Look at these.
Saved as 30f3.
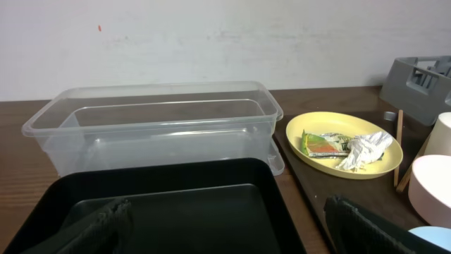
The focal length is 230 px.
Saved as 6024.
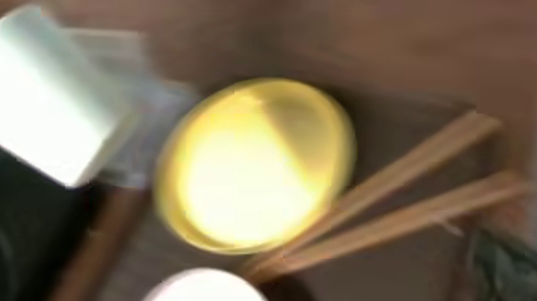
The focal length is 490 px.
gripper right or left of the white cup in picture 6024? right
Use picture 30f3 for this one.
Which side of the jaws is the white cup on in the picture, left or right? right
